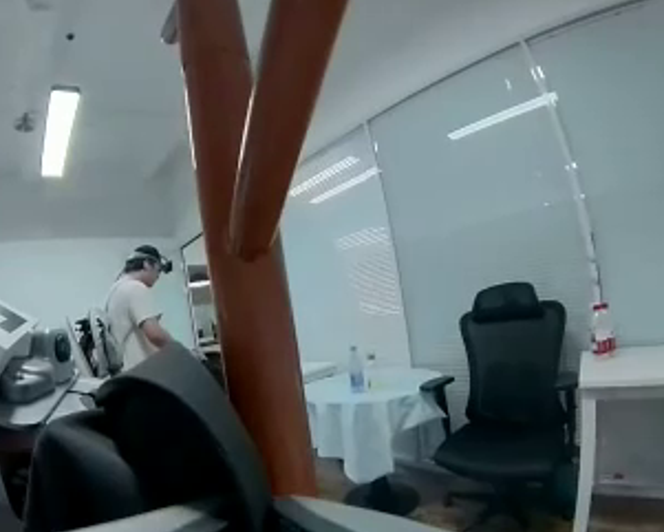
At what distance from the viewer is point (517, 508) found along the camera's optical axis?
124.3cm

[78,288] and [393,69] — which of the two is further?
[78,288]

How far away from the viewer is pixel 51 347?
0.467 ft

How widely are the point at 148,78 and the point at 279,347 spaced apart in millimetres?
3385

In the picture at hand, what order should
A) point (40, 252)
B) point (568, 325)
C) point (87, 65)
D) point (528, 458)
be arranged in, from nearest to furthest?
1. point (528, 458)
2. point (568, 325)
3. point (87, 65)
4. point (40, 252)

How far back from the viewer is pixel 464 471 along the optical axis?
117.9 cm

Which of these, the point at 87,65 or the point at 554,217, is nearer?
the point at 554,217

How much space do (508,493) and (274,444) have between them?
5.756ft

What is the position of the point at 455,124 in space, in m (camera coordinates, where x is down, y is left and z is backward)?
(-0.841, -0.739, -1.974)

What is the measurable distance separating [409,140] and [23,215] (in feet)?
13.350

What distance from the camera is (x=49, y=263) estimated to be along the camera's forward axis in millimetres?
3045

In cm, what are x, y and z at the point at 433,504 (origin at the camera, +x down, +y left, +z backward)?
(127.4, -62.1, -155.7)

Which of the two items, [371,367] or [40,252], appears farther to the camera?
[40,252]

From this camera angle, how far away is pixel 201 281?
13.071 ft

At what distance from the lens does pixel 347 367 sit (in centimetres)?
244.0

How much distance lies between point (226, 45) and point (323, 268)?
8.087ft

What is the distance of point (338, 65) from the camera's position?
8.128 ft

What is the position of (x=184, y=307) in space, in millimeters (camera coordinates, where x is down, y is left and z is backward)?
(523, 1973, -4151)

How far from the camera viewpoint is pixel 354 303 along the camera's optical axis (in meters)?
2.421

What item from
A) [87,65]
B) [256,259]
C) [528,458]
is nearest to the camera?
[256,259]

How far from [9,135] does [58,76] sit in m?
0.958

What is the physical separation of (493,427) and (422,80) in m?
2.025

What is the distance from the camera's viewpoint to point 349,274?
2.451 meters
